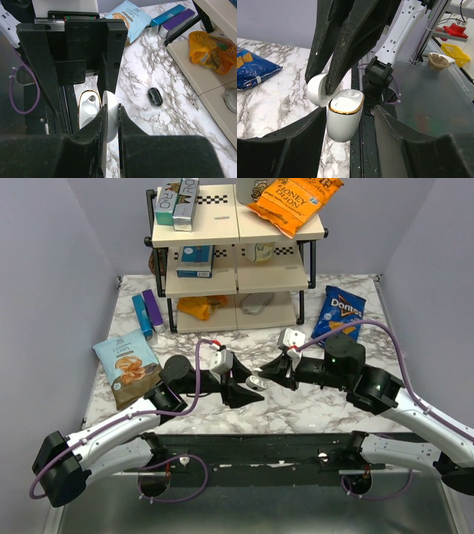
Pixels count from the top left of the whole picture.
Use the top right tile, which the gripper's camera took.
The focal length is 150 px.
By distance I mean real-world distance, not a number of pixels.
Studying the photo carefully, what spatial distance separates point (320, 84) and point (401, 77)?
61.5 centimetres

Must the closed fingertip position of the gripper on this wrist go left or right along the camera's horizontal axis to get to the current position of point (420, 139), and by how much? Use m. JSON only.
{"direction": "right", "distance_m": 0.035}

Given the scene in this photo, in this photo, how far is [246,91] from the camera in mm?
454

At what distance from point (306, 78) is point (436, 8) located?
2.264 feet

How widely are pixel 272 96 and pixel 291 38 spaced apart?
35.4 centimetres

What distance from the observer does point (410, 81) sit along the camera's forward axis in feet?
2.153

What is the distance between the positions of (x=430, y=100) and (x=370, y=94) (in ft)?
0.866

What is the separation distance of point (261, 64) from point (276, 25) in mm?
259

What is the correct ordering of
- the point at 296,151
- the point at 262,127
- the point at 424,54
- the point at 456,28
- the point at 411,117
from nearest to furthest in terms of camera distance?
the point at 296,151 < the point at 262,127 < the point at 411,117 < the point at 424,54 < the point at 456,28

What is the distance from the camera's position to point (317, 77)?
102 millimetres

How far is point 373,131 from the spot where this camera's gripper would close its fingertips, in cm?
31.6

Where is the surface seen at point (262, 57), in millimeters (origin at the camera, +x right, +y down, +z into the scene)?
(-347, -121, 531)

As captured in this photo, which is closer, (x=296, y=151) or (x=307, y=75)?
(x=296, y=151)

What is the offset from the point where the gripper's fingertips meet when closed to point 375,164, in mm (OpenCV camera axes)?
(56, 172, 227)

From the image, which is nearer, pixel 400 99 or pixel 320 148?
pixel 320 148

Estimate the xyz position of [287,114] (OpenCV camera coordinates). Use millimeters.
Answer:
(-205, 70, 427)

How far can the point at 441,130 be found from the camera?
19.50 inches

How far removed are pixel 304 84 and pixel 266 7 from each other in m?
0.381

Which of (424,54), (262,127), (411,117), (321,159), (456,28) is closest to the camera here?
(321,159)

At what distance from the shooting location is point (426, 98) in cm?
59.7

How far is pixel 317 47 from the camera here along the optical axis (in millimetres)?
103

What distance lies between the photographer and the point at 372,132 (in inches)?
17.27

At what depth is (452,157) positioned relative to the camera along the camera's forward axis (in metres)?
0.034

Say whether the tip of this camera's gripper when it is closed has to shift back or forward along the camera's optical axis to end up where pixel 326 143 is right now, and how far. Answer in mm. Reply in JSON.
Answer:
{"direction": "forward", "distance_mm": 241}

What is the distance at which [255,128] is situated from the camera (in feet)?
1.249

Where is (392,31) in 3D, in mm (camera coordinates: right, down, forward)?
(105, -176, 425)

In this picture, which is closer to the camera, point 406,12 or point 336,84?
point 336,84
